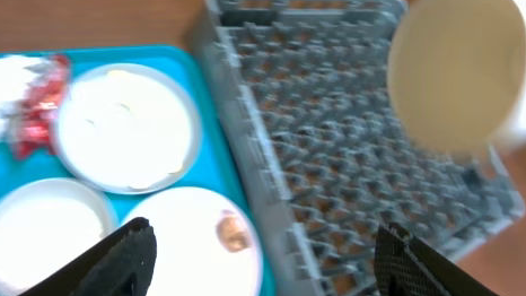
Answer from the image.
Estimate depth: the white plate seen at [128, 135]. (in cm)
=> 49.1 centimeters
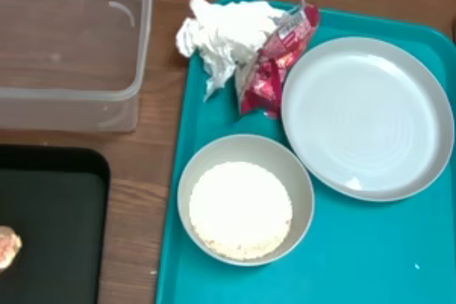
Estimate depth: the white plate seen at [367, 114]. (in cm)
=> 52.8 centimeters
